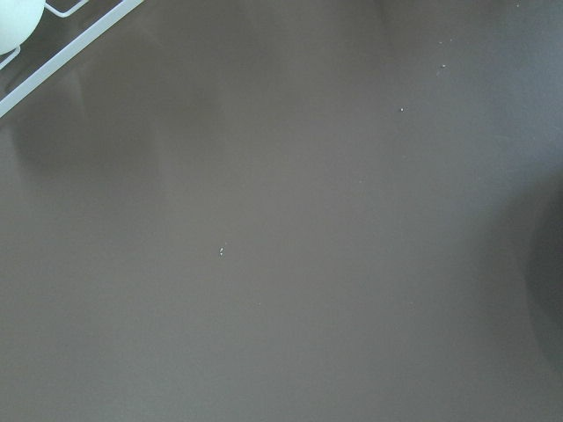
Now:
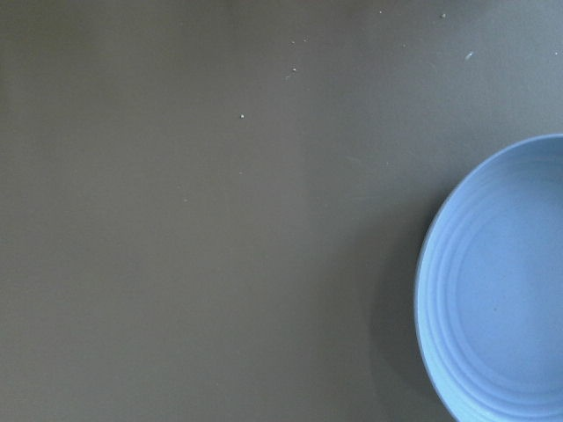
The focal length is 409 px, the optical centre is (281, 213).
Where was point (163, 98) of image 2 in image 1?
[337, 102]
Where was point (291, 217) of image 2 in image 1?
[448, 190]
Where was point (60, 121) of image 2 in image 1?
[262, 127]
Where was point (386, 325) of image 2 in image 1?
[540, 281]
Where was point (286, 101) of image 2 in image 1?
[438, 93]
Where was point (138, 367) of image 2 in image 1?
[331, 315]
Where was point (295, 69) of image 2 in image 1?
[444, 65]
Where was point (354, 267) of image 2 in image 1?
[508, 231]
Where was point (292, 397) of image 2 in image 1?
[458, 342]
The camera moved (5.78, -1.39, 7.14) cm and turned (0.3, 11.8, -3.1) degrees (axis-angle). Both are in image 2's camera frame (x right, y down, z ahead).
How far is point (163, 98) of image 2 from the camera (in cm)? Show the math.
In image 1: (337, 102)
Lens distortion: small
With the camera's turn undone = (337, 102) rotated by (-0.3, -11.8, 3.1) degrees = (258, 106)
Disparity in x = 258 - 163 = 95 px
Pixels from centre = 258 - 281 = -23 px
Depth = (focal length * move right - pixels from centre * move ahead) / disparity = (409 * 5.78 - (-23) * 7.14) / 95 = (2364.02 - (-164.22)) / 95 = 2528.24 / 95 = 26.6 cm
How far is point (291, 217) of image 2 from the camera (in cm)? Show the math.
In image 1: (448, 190)
Lens distortion: small
With the camera's turn undone = (448, 190) rotated by (-0.3, -11.8, 3.1) degrees = (357, 200)
Disparity in x = 357 - 291 = 66 px
Pixels from centre = 357 - 281 = 76 px
Depth = (focal length * move right - pixels from centre * move ahead) / disparity = (409 * 5.78 - 76 * 7.14) / 66 = (2364.02 - 542.64) / 66 = 1821.38 / 66 = 27.6 cm
